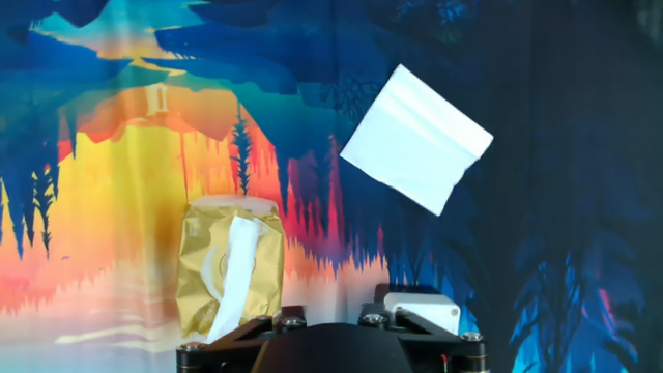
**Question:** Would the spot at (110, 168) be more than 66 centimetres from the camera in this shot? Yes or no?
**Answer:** no

